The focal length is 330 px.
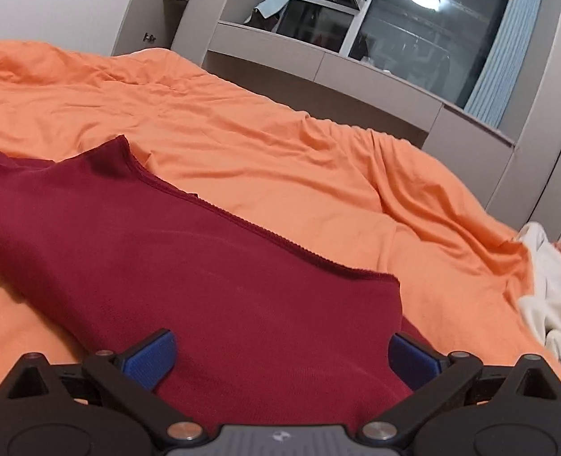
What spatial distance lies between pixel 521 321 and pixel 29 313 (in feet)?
1.903

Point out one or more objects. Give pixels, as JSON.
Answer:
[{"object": "window", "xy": [404, 29]}]

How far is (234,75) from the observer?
1.990 metres

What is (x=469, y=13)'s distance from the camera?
1.963 m

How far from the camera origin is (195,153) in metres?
0.601

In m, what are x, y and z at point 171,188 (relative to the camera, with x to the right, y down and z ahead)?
(-0.132, -0.050, 0.388)

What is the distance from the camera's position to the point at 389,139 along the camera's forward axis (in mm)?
862

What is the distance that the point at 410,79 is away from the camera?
7.557 ft

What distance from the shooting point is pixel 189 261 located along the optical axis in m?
0.264

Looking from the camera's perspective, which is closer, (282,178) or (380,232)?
(380,232)

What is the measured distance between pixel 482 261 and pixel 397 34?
234.7cm

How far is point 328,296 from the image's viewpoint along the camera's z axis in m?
0.301

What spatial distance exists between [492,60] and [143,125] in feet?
7.186

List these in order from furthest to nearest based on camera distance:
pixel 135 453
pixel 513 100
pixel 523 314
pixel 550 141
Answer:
pixel 513 100
pixel 550 141
pixel 523 314
pixel 135 453

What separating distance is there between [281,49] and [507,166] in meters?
1.401

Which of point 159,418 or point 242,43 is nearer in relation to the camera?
point 159,418

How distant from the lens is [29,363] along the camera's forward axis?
0.222 ft

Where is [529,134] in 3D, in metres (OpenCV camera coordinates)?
(1.346, -0.542, 1.389)
